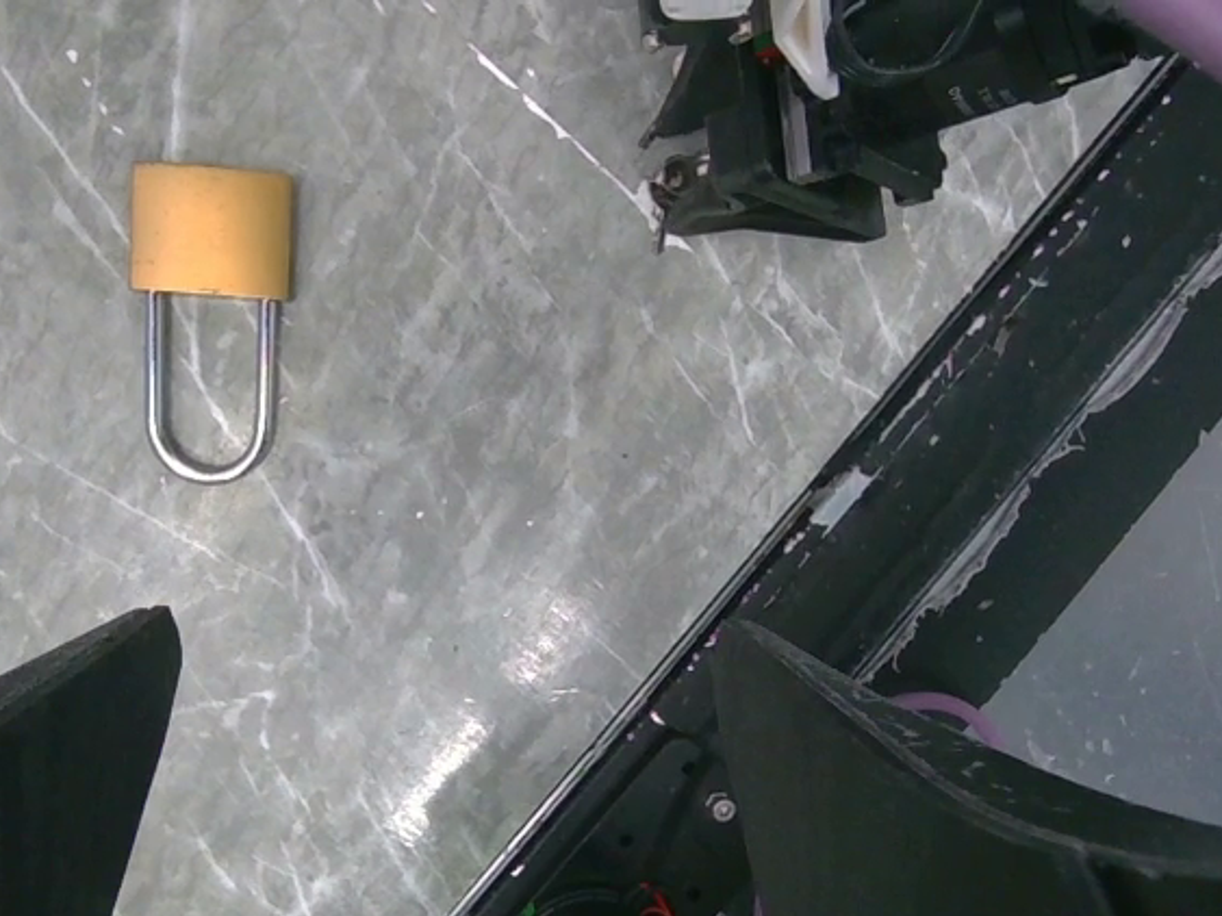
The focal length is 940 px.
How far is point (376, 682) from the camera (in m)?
0.38
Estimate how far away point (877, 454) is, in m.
0.39
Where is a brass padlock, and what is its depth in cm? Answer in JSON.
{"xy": [211, 211], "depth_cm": 33.2}
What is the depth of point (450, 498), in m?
0.37
